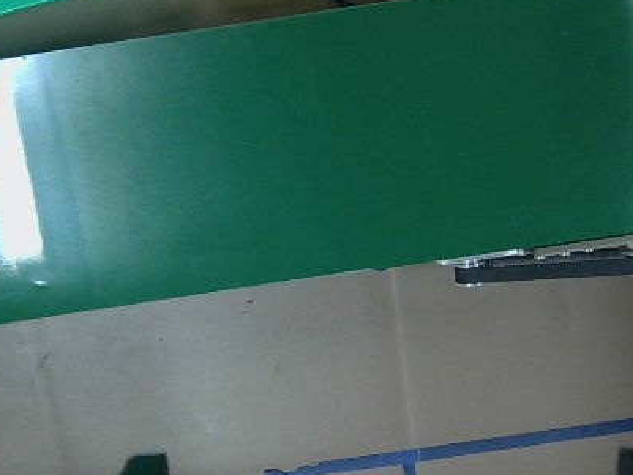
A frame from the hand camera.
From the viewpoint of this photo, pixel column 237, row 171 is 41 cm away.
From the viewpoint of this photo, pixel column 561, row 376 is 51 cm away.
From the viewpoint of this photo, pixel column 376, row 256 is 42 cm away.
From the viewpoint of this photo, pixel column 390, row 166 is 41 cm away.
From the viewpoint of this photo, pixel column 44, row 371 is 51 cm away.
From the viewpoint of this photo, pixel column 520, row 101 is 40 cm away.
